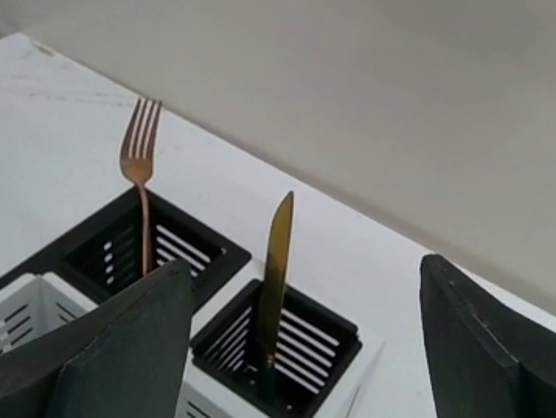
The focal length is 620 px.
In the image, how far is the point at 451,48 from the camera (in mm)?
509

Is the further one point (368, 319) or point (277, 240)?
point (368, 319)

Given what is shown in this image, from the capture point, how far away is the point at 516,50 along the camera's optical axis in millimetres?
480

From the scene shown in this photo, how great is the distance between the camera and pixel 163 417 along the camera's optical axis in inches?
4.87

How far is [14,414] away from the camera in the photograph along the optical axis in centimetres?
6.9

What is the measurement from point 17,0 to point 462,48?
1.873 ft

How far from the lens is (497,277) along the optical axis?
0.62 m

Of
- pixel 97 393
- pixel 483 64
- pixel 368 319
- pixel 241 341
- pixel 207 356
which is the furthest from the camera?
pixel 368 319

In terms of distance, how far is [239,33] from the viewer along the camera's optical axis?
623mm

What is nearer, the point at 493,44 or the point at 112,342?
the point at 112,342

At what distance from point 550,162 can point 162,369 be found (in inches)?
18.80

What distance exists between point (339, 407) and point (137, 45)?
0.51 metres

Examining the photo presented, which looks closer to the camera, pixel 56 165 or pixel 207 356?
pixel 207 356

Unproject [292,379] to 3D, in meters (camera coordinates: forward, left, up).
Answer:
(0.442, -0.011, -0.122)

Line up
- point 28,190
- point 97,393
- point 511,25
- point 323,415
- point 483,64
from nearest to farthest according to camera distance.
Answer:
point 97,393
point 323,415
point 511,25
point 483,64
point 28,190

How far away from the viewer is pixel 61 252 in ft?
1.34

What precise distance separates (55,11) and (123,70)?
0.11 m

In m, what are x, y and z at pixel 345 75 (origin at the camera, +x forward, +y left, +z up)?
(0.583, -0.065, 0.128)

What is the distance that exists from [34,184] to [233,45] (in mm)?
242

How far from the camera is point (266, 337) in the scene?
41.4cm

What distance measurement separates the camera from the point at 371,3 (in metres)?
0.53

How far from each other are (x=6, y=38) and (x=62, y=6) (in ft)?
0.36

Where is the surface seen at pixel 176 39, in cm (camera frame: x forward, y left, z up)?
(67.6, 11.0, 18.5)
